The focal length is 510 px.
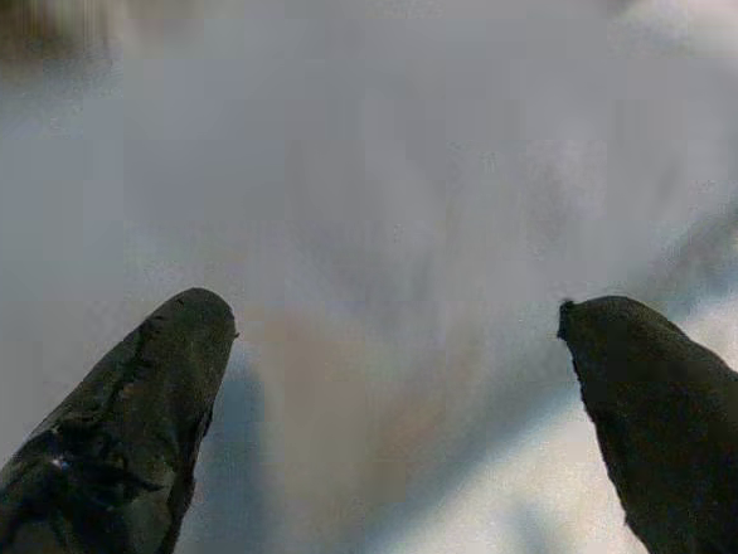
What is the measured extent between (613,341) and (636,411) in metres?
0.012

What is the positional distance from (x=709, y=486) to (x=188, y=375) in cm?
7.4

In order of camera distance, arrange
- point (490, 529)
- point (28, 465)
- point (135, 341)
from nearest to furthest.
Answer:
point (28, 465)
point (135, 341)
point (490, 529)

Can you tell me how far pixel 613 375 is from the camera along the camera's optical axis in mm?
86

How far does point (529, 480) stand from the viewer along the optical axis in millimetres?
190

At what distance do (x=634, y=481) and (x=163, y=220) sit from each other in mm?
142

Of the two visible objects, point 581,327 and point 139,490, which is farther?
point 581,327

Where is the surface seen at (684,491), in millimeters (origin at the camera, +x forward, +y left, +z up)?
(70, -44, -30)

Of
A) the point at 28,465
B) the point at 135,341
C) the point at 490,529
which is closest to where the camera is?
the point at 28,465

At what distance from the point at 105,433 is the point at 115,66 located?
151mm

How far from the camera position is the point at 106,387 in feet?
0.217

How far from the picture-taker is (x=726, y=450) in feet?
0.206

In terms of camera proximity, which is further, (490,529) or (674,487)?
(490,529)

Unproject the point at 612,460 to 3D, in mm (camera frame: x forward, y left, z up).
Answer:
(87, -42, -32)

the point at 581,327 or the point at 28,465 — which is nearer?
the point at 28,465

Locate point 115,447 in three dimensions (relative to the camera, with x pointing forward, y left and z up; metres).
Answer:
(0.061, 0.031, -0.021)

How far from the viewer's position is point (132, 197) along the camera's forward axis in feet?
0.516

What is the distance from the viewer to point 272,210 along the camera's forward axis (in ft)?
0.553

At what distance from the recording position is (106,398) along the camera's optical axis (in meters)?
0.064

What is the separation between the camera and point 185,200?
16.2 centimetres

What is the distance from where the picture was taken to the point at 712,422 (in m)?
0.065
